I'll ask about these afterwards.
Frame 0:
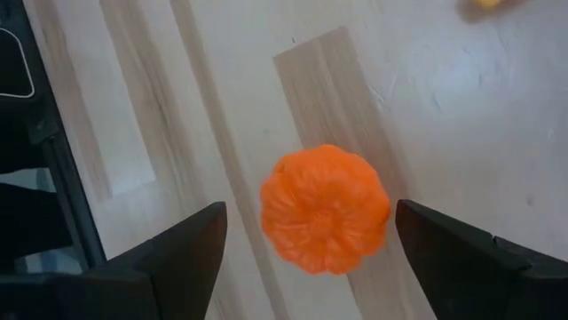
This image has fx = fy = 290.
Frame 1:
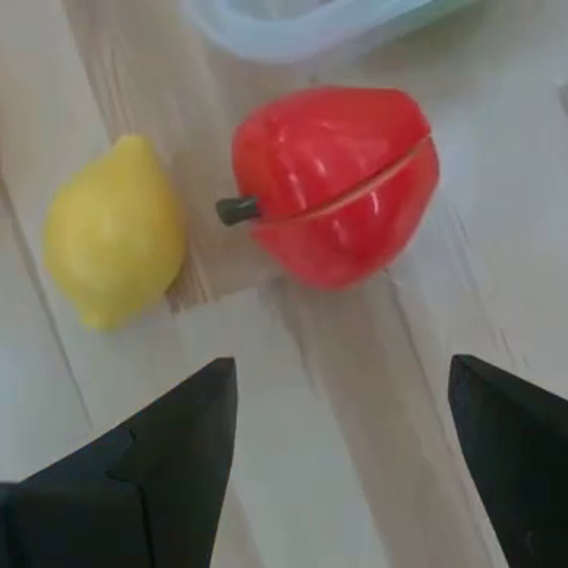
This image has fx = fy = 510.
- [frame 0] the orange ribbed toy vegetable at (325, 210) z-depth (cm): 10.4
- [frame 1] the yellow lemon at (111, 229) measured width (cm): 4.5
